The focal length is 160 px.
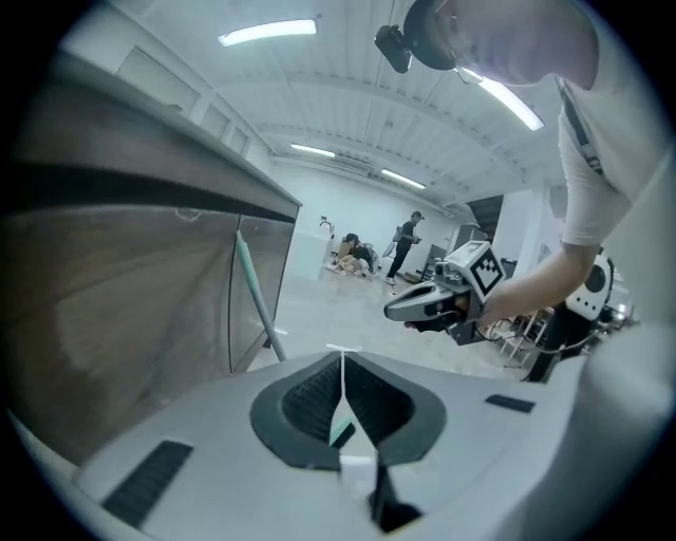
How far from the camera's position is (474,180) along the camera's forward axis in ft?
8.794

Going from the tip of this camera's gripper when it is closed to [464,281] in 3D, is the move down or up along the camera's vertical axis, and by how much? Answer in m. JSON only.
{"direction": "up", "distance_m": 0.035}

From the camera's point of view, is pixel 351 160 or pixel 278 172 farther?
pixel 278 172

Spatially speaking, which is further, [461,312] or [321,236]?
[321,236]

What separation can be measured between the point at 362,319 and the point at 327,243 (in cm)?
105.5

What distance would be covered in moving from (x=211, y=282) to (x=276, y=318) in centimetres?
94.0

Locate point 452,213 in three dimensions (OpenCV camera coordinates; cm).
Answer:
(355.7, -173.8, 427.1)

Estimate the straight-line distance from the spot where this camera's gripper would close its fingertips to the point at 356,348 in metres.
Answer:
1.057

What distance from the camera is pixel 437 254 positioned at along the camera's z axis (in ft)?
15.450

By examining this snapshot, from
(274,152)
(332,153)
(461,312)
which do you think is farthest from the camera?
(274,152)

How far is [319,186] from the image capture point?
4.540 m

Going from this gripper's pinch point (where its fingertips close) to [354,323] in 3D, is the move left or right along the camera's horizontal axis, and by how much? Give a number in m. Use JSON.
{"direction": "right", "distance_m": 0.122}

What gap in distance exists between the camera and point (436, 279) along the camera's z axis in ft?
0.856

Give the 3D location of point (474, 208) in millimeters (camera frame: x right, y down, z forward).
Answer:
(3566, -1597, 3320)

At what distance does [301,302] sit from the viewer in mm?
1435

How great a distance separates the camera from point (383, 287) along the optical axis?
293.1cm

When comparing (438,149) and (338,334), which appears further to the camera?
(438,149)

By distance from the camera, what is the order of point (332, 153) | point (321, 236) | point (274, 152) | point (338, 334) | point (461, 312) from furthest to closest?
point (274, 152) > point (332, 153) > point (321, 236) > point (338, 334) > point (461, 312)

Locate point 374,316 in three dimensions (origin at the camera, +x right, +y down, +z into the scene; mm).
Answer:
(367, 500, 1622)

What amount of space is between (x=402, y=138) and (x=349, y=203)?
2389mm

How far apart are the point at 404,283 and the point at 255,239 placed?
4.097 meters

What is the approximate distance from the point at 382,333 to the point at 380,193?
439.6 centimetres

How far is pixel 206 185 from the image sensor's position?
162mm

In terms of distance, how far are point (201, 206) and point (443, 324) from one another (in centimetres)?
41.1

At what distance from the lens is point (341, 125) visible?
2657 millimetres

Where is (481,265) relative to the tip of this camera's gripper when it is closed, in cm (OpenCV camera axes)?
(19.3, -5.8, 7.3)

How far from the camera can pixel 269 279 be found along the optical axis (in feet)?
1.790
